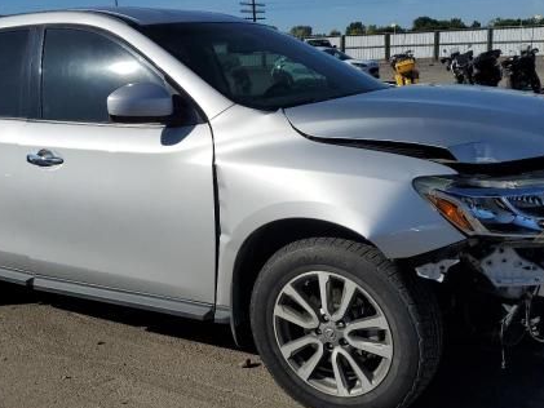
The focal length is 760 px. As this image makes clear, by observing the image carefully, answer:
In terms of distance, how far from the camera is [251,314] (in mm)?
3483

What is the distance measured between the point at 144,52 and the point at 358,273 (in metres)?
1.62

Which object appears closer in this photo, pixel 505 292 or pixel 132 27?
pixel 505 292

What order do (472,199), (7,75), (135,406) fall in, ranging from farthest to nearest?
1. (7,75)
2. (135,406)
3. (472,199)

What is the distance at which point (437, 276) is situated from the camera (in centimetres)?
304

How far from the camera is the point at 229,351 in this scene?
4.18m

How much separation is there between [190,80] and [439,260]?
1.50m

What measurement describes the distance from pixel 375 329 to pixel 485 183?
745 millimetres

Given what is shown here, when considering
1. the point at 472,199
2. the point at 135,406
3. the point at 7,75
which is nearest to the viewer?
the point at 472,199

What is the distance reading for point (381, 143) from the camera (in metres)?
3.17

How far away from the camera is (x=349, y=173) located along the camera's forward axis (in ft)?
10.3

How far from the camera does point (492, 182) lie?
119 inches

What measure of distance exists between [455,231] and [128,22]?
2.11 metres

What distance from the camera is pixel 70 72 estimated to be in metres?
4.13

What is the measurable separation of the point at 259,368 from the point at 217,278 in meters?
0.66

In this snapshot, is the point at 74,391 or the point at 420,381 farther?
the point at 74,391

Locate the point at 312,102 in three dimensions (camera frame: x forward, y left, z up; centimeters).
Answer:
(386, -20, 51)

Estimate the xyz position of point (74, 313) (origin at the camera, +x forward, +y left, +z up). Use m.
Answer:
(4.89, 1.28, -0.71)

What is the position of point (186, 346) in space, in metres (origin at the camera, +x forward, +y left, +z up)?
(4.27, 0.48, -0.80)

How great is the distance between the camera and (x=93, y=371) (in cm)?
398

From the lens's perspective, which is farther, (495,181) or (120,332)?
(120,332)

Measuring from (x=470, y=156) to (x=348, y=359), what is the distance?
100cm

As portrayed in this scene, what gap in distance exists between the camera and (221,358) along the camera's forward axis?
13.4ft
